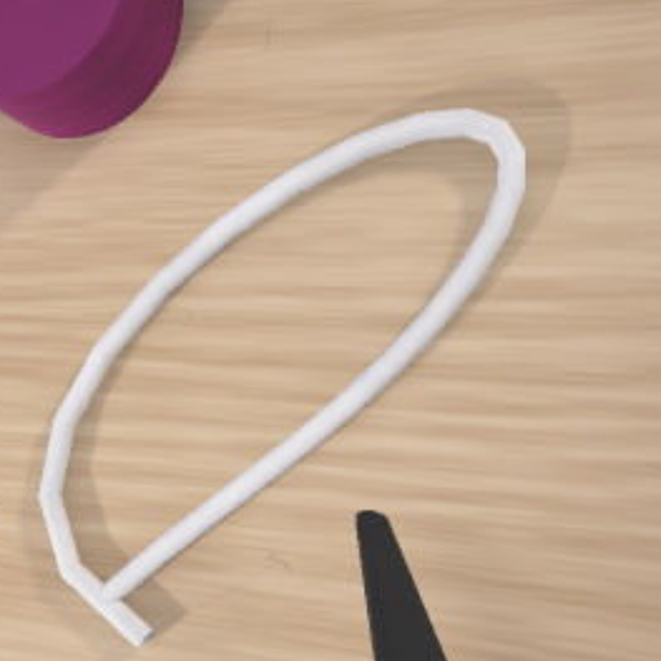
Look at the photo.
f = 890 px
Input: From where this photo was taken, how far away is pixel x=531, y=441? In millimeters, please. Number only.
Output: 190
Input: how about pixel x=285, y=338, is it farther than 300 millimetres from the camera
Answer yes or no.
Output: no
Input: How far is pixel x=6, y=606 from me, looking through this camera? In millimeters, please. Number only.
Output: 215
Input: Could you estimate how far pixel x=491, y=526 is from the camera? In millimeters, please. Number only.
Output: 190
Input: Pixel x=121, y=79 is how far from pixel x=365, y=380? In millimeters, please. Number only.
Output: 90
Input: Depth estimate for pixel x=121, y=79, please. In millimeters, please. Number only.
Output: 210
